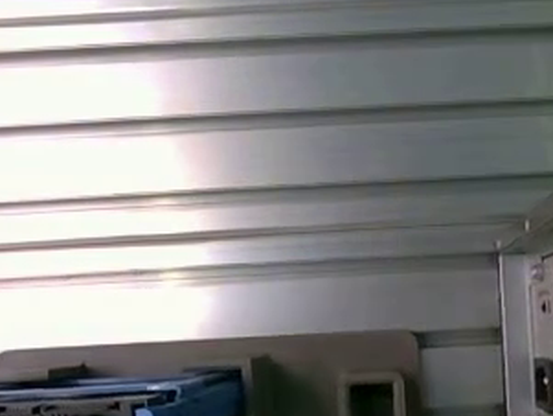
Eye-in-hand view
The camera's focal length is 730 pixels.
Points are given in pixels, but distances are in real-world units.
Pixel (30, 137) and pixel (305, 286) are 6 in apart.
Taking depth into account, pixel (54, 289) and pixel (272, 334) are 5 in apart.
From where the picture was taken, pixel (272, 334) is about 15 in away.
